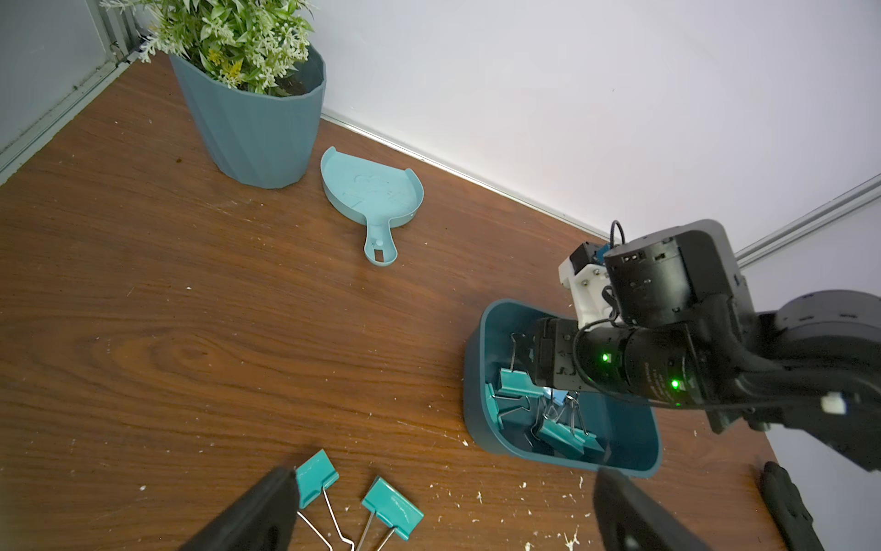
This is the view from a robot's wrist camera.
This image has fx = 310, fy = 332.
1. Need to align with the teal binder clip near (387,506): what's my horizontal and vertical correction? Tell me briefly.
I'd say 1.9 inches to the left and 7.6 inches down.
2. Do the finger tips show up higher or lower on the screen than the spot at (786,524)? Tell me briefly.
In the image, the finger tips appear higher than the spot at (786,524).
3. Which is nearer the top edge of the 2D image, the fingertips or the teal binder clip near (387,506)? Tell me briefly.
The fingertips are closer to the top edge than the teal binder clip near (387,506).
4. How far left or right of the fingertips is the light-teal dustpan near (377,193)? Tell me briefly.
About 3.6 inches to the left, I think.
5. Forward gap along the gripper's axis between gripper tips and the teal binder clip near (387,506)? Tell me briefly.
4.0 inches in the pointing direction.
